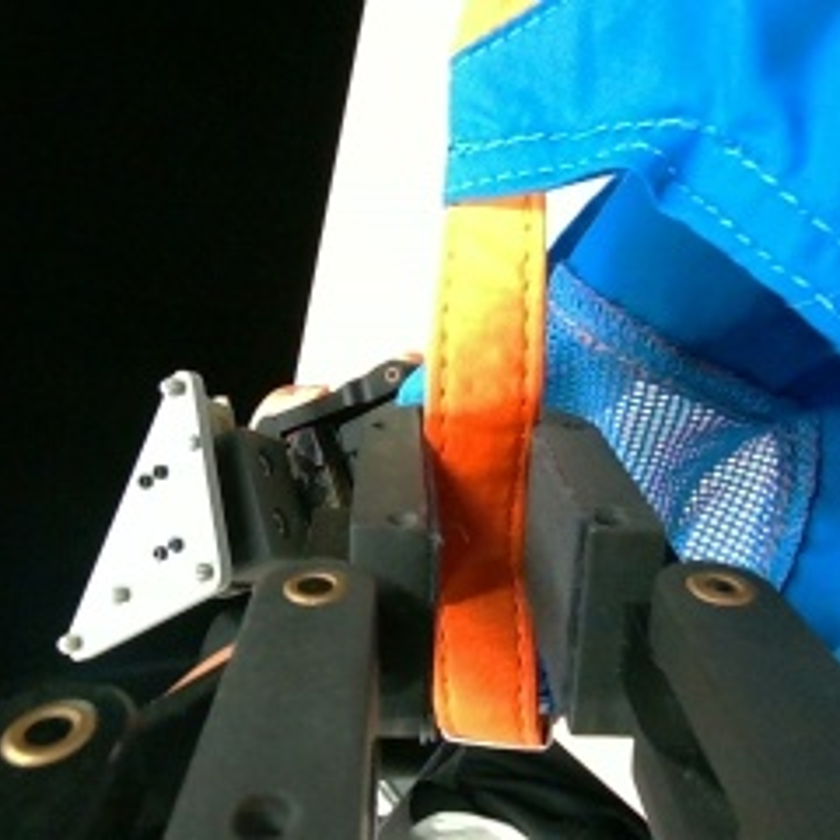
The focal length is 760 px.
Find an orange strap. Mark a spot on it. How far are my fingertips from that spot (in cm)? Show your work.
Where the fingertips would meet: pixel (464, 464), depth: about 11.2 cm
Orange strap: pixel (484, 358), depth: about 10.7 cm
Forward = object depth - fingertip depth = 10.7 - 11.2 = -0.5 cm
Right of the fingertips: about 0.2 cm
Down from the fingertips: about -1.5 cm
Distance = sqrt(forward^2 + right^2 + down^2) = sqrt((-0.5)^2 + 0.2^2 + (-1.5)^2) = 1.6 cm
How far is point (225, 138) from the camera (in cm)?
116.1
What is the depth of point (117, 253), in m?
1.145
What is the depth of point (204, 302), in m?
1.241
